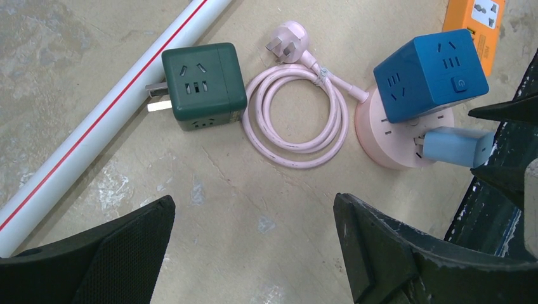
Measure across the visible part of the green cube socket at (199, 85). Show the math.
Real size ≈ 5.5 cm
Edge pixels: (169, 92), (241, 77)
Apparent size = √((241 - 169)² + (92 - 77)²) = 74 px
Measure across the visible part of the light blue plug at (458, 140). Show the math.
Real size ≈ 3.3 cm
Edge pixels: (455, 164), (460, 128)
Apparent size = √((460 - 455)² + (164 - 128)²) = 36 px
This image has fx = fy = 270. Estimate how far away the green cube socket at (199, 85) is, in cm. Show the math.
Distance from the camera = focal length · real size / apparent size = 270 · 5.5 / 74 = 20.1 cm
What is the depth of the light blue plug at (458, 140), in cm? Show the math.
Distance from the camera = focal length · real size / apparent size = 270 · 3.3 / 36 = 24.8 cm
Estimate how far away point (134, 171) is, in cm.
24.2
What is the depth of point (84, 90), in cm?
24.0
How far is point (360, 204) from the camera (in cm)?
12.1
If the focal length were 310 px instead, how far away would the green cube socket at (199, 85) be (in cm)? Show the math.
Distance from the camera = focal length · real size / apparent size = 310 · 5.5 / 74 = 23.0 cm
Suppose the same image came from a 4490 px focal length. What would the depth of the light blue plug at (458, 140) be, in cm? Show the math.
Distance from the camera = focal length · real size / apparent size = 4490 · 3.3 / 36 = 411.6 cm
